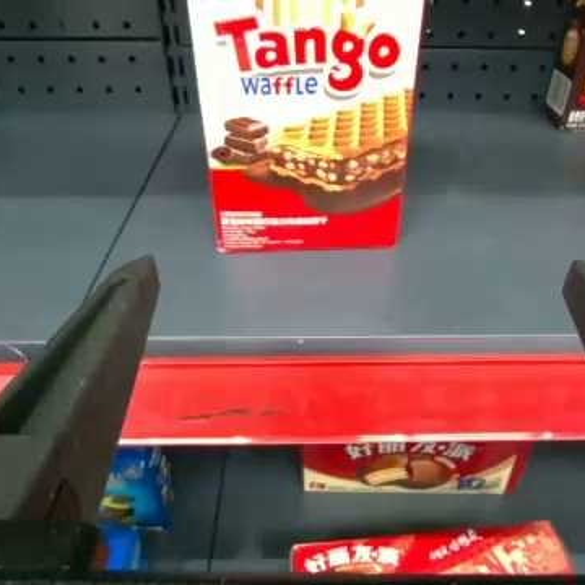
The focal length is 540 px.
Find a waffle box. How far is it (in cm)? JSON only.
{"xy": [304, 121], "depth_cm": 24.5}
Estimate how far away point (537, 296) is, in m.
0.264
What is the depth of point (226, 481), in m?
0.656
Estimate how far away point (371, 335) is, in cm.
24.0
